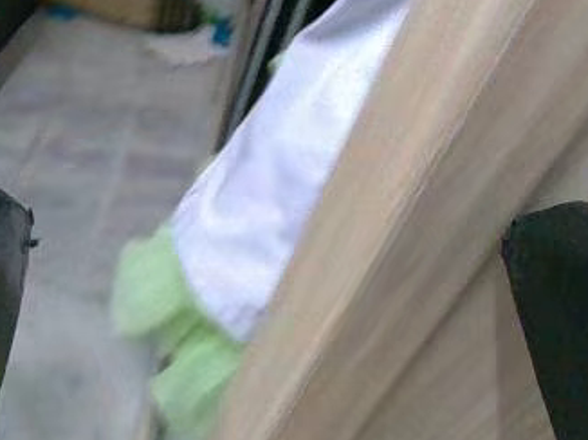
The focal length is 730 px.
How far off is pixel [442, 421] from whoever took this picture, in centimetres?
Around 11.6 cm.
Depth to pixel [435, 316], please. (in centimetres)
The depth is 10.4 cm.
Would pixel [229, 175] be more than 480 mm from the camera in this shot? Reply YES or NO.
YES
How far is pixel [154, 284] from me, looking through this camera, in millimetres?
Close to 693 mm.
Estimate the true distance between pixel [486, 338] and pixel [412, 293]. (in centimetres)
~1.4 cm
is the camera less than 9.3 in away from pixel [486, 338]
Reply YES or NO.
YES
